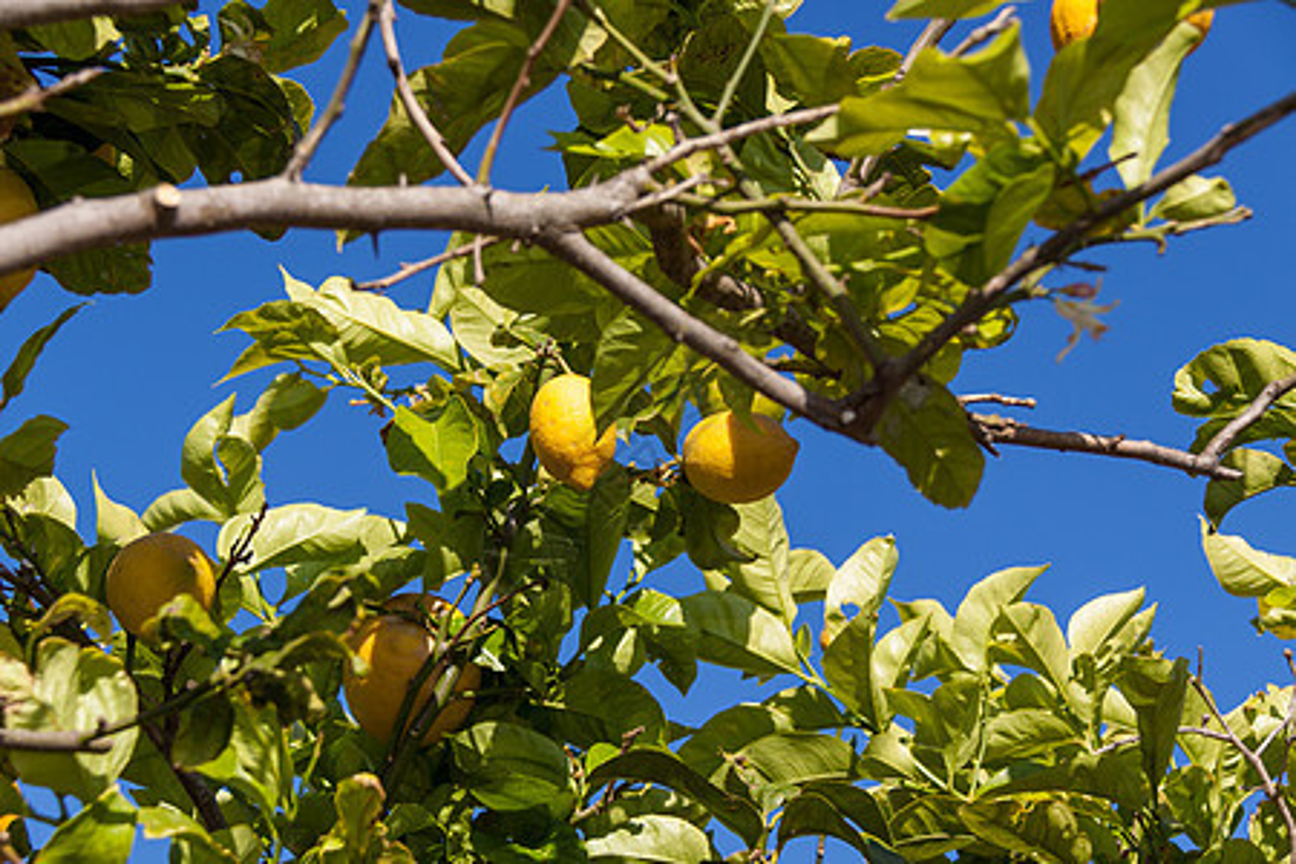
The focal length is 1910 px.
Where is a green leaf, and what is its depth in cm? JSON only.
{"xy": [937, 102], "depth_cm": 101.7}
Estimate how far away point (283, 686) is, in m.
1.115
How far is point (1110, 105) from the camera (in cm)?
105.4
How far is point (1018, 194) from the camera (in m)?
1.009
